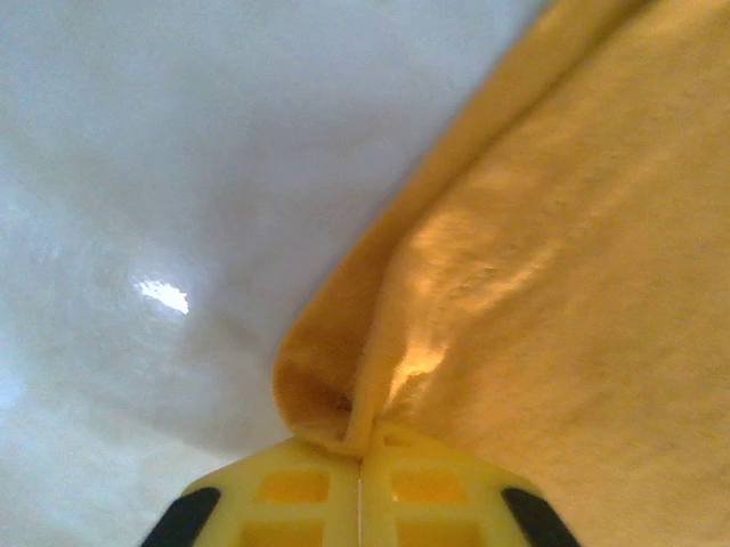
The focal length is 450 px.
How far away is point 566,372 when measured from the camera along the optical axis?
91mm

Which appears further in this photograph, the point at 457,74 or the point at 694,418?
the point at 694,418

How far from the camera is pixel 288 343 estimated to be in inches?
3.25

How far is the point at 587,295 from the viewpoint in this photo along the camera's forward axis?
8.5 cm

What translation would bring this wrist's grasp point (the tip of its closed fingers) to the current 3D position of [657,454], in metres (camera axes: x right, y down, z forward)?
(0.067, 0.006, 0.006)

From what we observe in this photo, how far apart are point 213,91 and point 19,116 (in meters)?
0.03

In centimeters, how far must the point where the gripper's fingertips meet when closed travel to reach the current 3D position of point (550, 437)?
4.1

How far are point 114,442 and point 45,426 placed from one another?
13 mm

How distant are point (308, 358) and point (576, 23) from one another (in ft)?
0.23

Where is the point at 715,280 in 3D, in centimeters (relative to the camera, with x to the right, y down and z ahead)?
(7.0, 0.1, 8.6)

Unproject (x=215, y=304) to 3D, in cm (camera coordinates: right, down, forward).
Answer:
(-2.5, 0.5, 8.0)

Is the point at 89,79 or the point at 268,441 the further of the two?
the point at 268,441

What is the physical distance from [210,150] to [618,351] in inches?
3.41

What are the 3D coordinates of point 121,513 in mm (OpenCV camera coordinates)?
(-50, 50, 94)

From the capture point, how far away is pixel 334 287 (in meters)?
0.08

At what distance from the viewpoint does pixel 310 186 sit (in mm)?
74

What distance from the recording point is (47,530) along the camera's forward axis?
3.72 inches

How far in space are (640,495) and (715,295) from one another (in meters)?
0.05

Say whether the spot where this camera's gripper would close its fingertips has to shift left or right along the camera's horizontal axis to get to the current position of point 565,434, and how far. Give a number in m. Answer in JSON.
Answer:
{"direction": "right", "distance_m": 0.044}

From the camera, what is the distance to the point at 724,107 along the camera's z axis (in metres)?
0.07

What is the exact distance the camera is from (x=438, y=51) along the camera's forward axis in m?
0.07

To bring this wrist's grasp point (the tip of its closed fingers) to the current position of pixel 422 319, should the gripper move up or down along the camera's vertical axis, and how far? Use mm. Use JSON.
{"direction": "up", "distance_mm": 27}

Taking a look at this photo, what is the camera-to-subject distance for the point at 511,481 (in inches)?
2.60

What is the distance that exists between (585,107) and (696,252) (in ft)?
0.12

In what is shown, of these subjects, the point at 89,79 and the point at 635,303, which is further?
the point at 635,303
